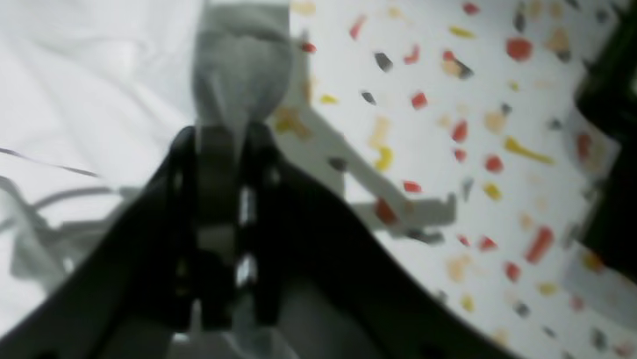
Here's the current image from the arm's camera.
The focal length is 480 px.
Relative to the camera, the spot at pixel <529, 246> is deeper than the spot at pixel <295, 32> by 0.037m.
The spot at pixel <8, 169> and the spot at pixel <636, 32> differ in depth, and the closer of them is the spot at pixel <8, 169>.
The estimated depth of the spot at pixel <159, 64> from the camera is 0.199m.
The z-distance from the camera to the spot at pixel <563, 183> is 0.284m.
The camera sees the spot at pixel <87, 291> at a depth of 0.065m.
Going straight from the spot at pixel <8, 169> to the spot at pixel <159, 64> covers 0.081m.
